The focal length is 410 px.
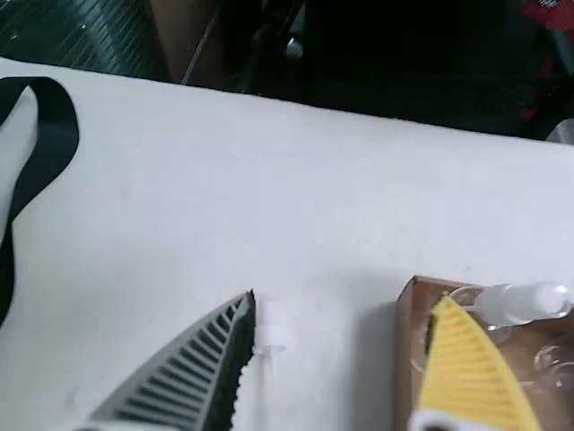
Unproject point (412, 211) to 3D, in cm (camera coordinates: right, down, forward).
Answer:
(11.5, 0.0, 34.9)

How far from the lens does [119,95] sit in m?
0.373

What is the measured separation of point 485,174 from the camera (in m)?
0.374

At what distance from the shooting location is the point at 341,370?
292 mm

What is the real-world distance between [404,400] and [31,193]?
1.037 feet

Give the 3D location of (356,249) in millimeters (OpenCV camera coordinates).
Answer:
(64, 31, 330)

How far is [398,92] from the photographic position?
594 millimetres

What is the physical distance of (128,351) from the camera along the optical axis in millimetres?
284

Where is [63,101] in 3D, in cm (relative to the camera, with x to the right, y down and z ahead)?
(-19.2, -9.8, 36.7)

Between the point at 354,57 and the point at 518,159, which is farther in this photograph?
the point at 354,57

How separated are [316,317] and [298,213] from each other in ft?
0.280

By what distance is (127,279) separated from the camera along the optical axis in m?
0.304

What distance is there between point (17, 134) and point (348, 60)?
42.8 cm

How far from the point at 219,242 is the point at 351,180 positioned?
127mm

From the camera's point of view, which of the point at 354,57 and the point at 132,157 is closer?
the point at 132,157

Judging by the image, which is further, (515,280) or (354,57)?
(354,57)

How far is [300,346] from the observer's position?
0.970 feet

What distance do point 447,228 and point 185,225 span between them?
0.718 feet

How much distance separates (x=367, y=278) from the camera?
0.321 m

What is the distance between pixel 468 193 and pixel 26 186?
1.222 ft

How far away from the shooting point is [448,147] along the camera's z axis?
382 mm
